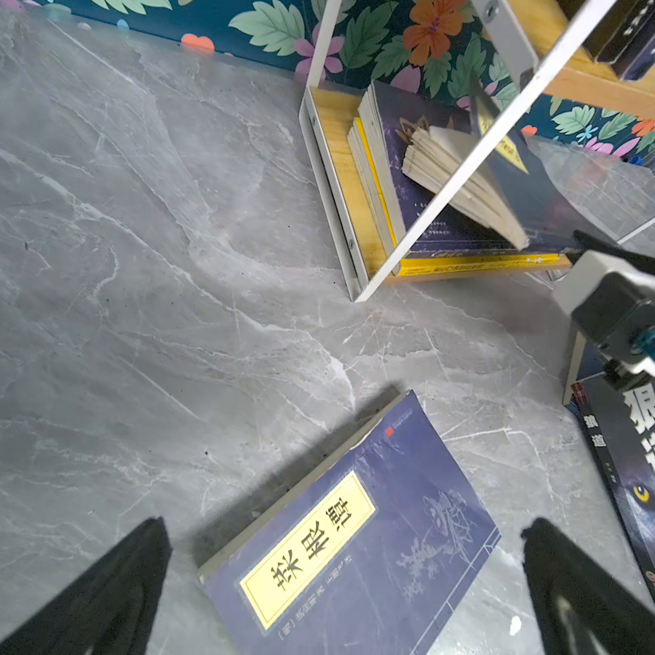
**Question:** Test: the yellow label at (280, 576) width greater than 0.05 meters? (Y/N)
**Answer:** N

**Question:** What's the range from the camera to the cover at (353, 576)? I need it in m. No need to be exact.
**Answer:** 0.24 meters

